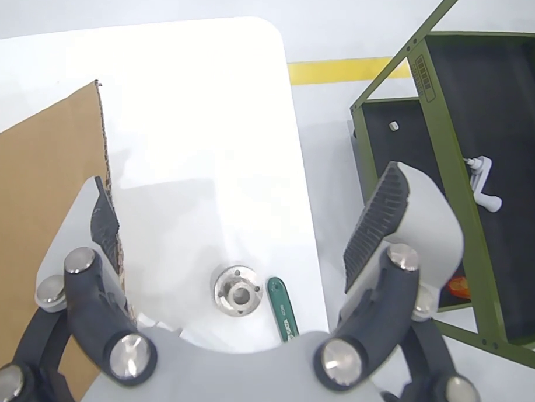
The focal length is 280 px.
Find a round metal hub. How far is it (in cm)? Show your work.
Position in the image: (238, 293)
Edges: (228, 267), (244, 315)
Span in pixels = √((244 − 228)² + (315 − 267)²) = 51 px
Physical span ≈ 5.4 cm
Depth = focal length × physical span ÷ span in pixels = 280 × 5.4 ÷ 51 = 29.6 cm
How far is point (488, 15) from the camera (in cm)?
121.7
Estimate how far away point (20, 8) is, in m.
1.141
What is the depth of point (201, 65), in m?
0.399
